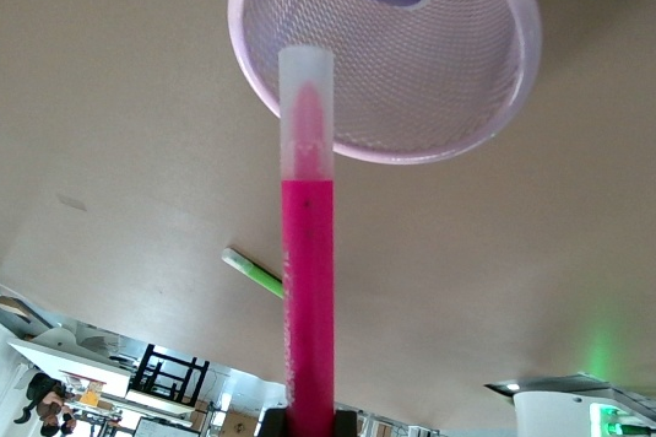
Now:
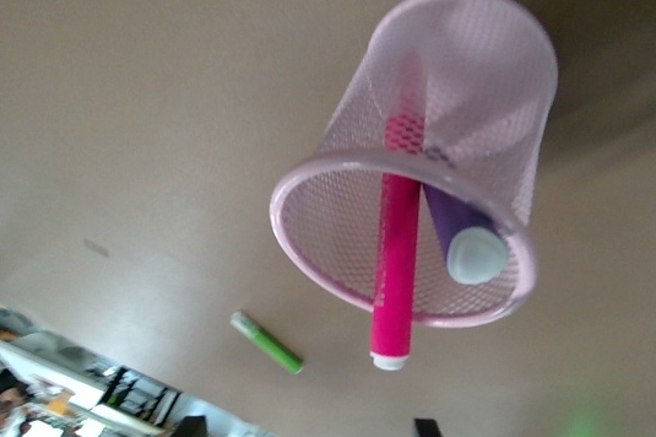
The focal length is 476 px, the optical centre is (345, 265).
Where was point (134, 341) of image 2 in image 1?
[139, 309]
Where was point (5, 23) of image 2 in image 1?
out of view
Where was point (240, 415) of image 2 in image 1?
[260, 374]
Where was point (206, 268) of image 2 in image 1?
[183, 199]
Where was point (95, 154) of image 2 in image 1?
[35, 78]
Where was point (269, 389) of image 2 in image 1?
[279, 336]
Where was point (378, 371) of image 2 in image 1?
[381, 289]
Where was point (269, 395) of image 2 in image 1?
[281, 344]
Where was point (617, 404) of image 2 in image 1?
[629, 274]
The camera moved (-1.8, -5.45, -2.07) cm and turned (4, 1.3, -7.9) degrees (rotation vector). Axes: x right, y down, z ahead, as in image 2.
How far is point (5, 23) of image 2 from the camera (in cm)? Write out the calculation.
Same point in image 1: out of view, so can't triangulate
Depth by eye ~ 27.2 cm
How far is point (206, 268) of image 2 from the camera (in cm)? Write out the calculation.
Same point in image 1: (183, 199)
Lens distortion: small
Without the rotation = (183, 199) rotated by (-4, -1.3, 7.9) degrees = (181, 210)
Parallax in y = 210 - 268 = -58 px
Pixels from centre = 210 - 265 = -55 px
Depth = (focal length * move down - pixels from centre * move ahead) / parallax = (476 * (-5.45) - (-55) * (-2.07)) / (-58) = (-2594.2 - 113.85) / (-58) = -2708.05 / (-58) = 46.7 cm
